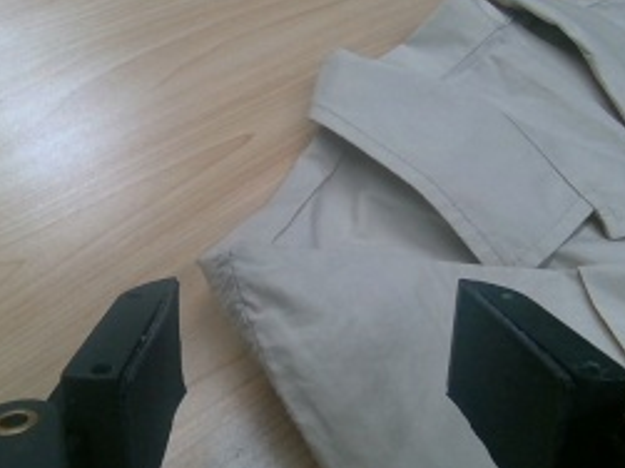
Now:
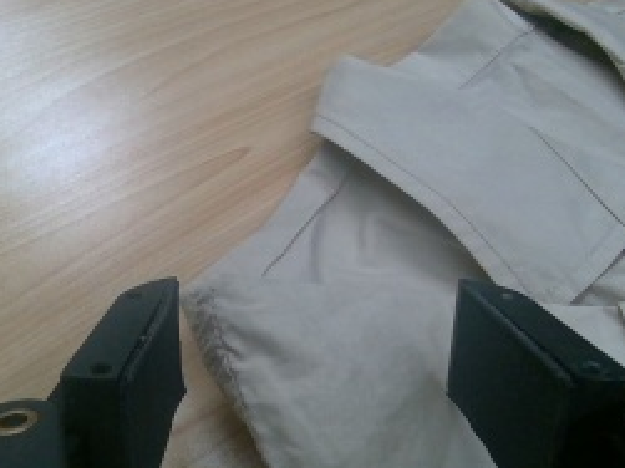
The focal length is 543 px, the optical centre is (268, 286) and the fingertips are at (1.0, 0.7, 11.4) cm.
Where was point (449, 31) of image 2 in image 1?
[433, 24]
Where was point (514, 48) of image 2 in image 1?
[492, 40]
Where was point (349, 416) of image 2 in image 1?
[349, 356]
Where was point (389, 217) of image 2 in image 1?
[378, 194]
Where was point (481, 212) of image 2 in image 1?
[460, 189]
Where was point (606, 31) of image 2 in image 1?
[576, 23]
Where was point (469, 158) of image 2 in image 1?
[449, 141]
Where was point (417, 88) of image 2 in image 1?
[403, 79]
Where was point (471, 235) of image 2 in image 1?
[451, 209]
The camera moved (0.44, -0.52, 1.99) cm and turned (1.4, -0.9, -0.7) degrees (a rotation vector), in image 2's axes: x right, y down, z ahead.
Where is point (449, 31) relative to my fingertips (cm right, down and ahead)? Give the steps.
Match in image 1: (433, 24)
Lens distortion: small
Corrected for the turn = (433, 24) rotated by (-1.4, 0.9, 0.7) degrees = (444, 41)
Disparity in y = 41 - 31 = 10 px
Pixels from centre = 41 - 286 = -245 px
Depth = (focal length × move down - pixels from centre × move ahead) / disparity = (543 × (-0.52) - (-245) × 1.99) / 10 = (-282.36 - (-487.55)) / 10 = 205.19 / 10 = 20.5 cm
Right of the camera = (x - centre x) × depth / focal length = (449 - 268) × 20.5 / 543 = 6.8 cm
Down from the camera = (y - centre y) × depth / focal length = (31 - 286) × 20.5 / 543 = -9.6 cm
Offset = (right, down, depth) - fingertips = (6.8, -9.6, 20.5) - (1.0, 0.7, 11.4) = (5.8, -10.3, 9.1) cm
Would closing now pinch that exact spot? no
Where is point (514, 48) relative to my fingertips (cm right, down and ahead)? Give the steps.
Match in image 1: (492, 40)
Lens distortion: small, but the parallax is too slight for a reliable depth
Depth by eye ≈ 20.1 cm
Right of the camera = (x - centre x) × depth / focal length = (514 - 268) × 20.1 / 543 = 9.1 cm
Down from the camera = (y - centre y) × depth / focal length = (48 - 286) × 20.1 / 543 = -8.8 cm
Offset = (right, down, depth) - fingertips = (9.1, -8.8, 20.1) - (1.0, 0.7, 11.4) = (8.1, -9.5, 8.7) cm
Would closing now pinch that exact spot? no
